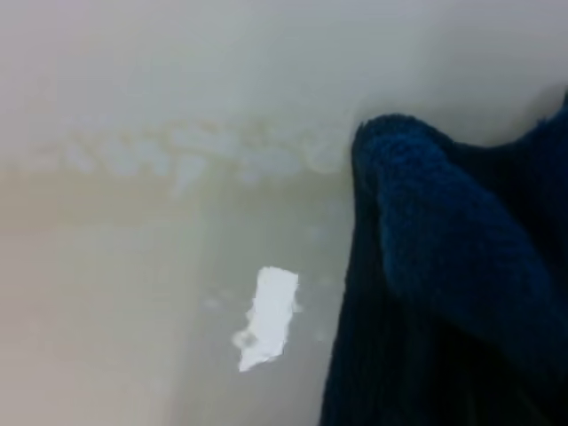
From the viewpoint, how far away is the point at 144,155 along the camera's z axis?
0.494 ft

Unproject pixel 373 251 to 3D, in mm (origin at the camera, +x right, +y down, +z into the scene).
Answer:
(24, 9, 139)

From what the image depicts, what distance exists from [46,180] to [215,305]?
0.058 metres

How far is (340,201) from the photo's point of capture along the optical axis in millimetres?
149

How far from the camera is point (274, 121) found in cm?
15.1

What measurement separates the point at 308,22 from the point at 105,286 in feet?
0.304

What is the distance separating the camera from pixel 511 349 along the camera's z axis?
11.2 cm

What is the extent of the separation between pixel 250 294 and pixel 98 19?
0.087 meters

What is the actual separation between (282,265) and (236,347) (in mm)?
26

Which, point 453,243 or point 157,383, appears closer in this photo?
point 453,243

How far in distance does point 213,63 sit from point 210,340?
7.7 centimetres

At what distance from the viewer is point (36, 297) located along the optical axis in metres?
0.150

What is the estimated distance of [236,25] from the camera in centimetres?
15.1

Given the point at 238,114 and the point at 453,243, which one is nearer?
the point at 453,243

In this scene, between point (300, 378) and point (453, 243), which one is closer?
point (453, 243)

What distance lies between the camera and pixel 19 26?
15.0 cm

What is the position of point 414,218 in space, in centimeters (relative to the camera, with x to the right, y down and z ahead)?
(3.0, 0.0, 12.0)

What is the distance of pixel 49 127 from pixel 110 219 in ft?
0.100

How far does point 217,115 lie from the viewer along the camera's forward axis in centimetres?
15.1

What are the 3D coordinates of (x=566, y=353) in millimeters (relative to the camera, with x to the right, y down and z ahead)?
(56, 27, 107)

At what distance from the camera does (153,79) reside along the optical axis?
15.1cm
